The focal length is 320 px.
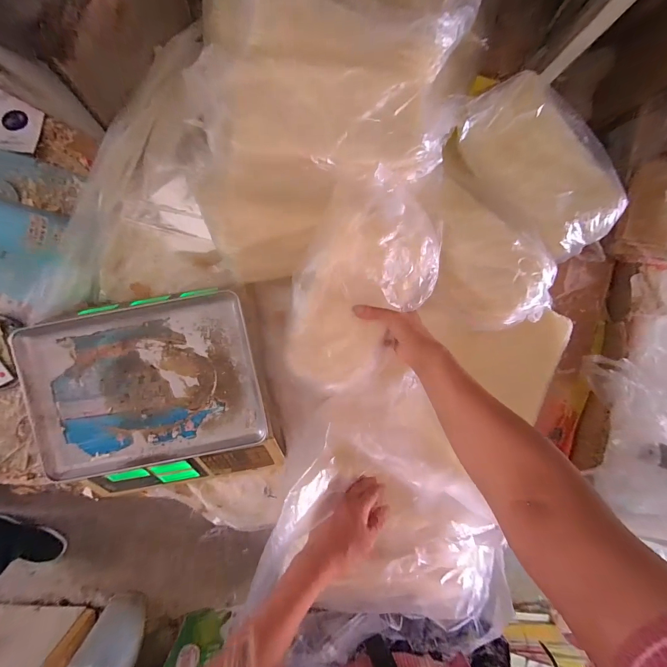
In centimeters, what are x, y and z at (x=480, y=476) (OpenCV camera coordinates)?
(14.7, 14.4, 32.4)

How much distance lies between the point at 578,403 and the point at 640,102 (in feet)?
1.718

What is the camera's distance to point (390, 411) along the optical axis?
0.491 m

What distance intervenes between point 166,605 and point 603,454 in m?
1.374

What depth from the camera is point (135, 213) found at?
0.530m

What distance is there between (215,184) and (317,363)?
0.278m

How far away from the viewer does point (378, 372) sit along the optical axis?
49.3 cm

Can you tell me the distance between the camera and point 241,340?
1.574 feet

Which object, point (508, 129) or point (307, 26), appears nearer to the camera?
point (307, 26)

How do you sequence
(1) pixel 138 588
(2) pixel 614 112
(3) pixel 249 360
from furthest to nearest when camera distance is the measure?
(1) pixel 138 588 > (2) pixel 614 112 > (3) pixel 249 360

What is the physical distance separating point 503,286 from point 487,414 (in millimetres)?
233

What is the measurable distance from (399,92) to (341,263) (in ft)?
0.770

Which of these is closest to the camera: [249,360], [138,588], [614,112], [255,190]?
[255,190]

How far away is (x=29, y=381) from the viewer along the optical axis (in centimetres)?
47.0

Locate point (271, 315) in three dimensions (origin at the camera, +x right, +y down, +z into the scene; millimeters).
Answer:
(-109, -31, 565)

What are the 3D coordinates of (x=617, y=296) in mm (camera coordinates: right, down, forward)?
(527, -69, 599)

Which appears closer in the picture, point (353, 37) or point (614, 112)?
point (353, 37)

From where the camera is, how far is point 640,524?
473 millimetres

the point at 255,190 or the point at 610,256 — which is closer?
the point at 255,190

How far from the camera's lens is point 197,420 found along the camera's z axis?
1.602 feet

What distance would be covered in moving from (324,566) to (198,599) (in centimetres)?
106.0

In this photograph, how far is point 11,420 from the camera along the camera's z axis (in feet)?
1.922

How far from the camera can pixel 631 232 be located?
58.0 centimetres
